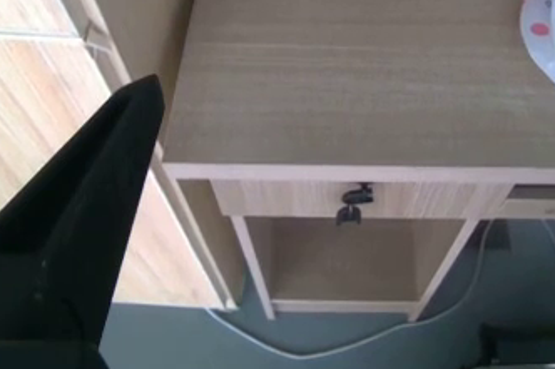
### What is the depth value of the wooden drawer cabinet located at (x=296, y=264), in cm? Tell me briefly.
100.0 cm, roughly.

